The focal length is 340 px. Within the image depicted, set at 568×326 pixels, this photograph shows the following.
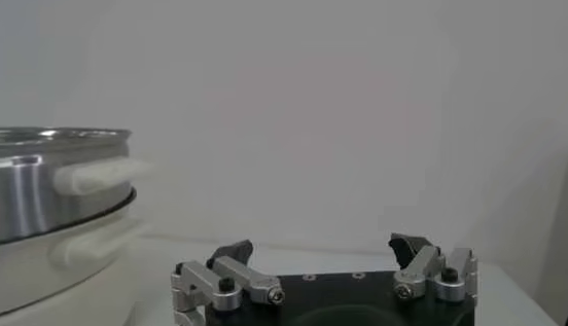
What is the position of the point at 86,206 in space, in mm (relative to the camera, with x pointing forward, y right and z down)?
(307, -173, 38)

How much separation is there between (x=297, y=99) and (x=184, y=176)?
0.843 feet

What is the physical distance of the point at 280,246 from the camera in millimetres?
630

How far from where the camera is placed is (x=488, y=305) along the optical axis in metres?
0.426

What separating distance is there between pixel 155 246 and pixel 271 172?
256mm

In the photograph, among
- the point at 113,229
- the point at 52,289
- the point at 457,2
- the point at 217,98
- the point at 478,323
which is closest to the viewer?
the point at 52,289

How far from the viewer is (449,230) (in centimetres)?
55.5

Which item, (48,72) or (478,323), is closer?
(478,323)

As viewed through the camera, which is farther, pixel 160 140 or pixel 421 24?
pixel 160 140

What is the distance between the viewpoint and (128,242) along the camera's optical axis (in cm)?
32.9

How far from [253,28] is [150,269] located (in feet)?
1.387

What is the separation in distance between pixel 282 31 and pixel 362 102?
0.175 metres

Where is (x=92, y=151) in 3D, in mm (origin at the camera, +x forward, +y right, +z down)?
(316, -173, -10)

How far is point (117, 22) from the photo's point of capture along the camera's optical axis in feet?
2.035

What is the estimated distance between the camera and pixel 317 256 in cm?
59.5

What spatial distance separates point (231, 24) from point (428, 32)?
0.319 m

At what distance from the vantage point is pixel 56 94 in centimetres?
67.3

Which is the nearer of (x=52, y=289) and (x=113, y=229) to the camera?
(x=52, y=289)

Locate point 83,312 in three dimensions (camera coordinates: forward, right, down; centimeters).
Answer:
(31.5, -18.1, 13.5)

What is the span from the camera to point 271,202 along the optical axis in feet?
2.018

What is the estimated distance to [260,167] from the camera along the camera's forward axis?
0.608 meters

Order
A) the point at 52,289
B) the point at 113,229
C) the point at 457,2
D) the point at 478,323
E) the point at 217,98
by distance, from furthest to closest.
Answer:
the point at 217,98 > the point at 457,2 > the point at 478,323 > the point at 113,229 > the point at 52,289

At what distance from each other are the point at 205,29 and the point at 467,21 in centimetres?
42.1
